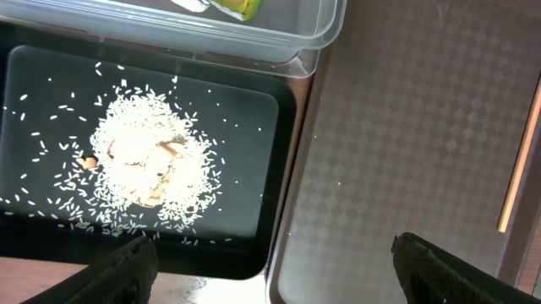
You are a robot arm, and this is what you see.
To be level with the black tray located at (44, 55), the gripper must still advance 7.4 in.
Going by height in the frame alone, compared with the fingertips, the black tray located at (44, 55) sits higher.
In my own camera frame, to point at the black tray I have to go up.
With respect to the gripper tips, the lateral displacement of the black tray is 8.1 in left.
